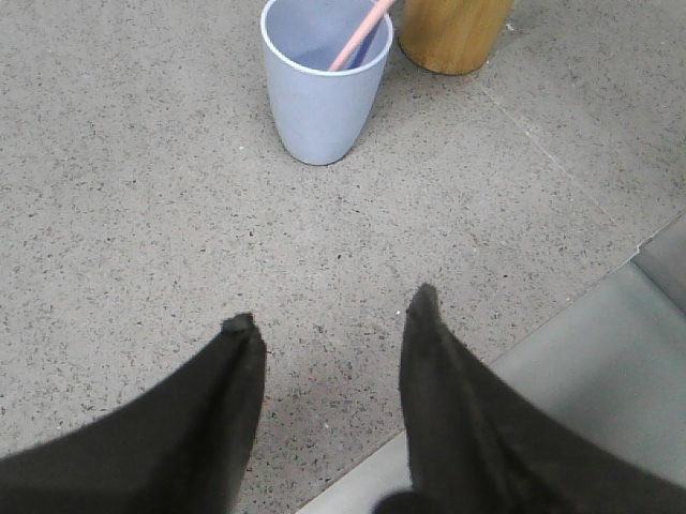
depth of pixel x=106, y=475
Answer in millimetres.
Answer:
The camera is 59 mm from pixel x=106, y=475.
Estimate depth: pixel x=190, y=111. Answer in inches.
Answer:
It's roughly 15.9 in from the lens.
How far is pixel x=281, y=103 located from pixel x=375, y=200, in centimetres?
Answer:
approx 9.9 cm
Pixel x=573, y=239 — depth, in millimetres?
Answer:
383 mm from the camera.
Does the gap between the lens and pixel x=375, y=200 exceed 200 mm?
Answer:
Yes
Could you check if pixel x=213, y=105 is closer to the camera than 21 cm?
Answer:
No
